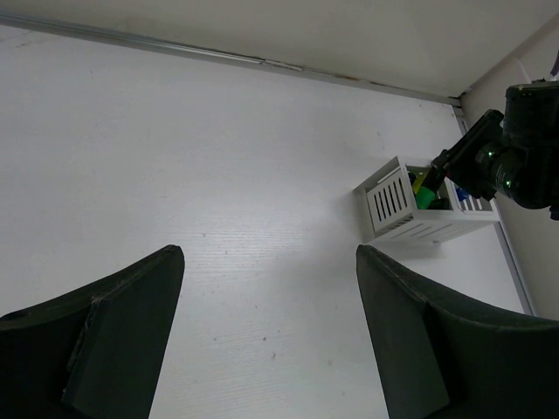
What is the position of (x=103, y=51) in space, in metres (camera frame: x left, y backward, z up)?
(0.293, -0.555, 0.267)

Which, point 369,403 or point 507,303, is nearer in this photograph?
point 369,403

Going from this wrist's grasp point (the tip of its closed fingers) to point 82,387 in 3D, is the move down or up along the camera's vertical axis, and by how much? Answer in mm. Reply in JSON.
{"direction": "down", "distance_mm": 22}

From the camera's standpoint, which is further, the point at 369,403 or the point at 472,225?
the point at 472,225

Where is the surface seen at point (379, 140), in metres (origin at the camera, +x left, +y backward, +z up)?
(-0.205, -0.716, 0.154)

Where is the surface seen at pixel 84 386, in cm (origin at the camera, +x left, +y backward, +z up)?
(4.4, -7.5, -3.8)

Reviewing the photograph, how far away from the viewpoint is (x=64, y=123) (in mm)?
490

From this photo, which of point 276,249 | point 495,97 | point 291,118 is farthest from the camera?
point 495,97

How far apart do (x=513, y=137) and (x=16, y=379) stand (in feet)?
1.339

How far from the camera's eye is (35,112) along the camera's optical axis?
48.1 centimetres

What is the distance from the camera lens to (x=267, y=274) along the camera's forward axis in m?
0.522

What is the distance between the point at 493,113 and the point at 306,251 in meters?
0.321

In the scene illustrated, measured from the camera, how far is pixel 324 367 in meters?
0.502

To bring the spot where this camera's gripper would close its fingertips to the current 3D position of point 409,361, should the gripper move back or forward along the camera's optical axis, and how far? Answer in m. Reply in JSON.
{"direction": "back", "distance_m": 0.061}

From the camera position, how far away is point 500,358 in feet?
0.172

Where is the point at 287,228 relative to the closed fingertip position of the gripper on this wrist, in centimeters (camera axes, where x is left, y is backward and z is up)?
(-1.5, -41.3, -0.6)

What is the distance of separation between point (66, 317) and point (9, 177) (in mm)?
486

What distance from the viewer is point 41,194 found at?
1.465 ft

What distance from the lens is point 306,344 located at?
0.504m

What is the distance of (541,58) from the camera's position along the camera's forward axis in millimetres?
732

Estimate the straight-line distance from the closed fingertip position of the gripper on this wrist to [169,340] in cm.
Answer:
35.5

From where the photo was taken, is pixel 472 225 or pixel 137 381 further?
pixel 472 225

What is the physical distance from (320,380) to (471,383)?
0.480 meters

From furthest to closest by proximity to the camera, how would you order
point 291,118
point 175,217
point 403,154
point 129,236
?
point 403,154 → point 291,118 → point 175,217 → point 129,236

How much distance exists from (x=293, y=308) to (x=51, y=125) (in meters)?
0.441

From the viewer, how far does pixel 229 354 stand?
0.461m

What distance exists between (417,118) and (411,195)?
14.30 inches
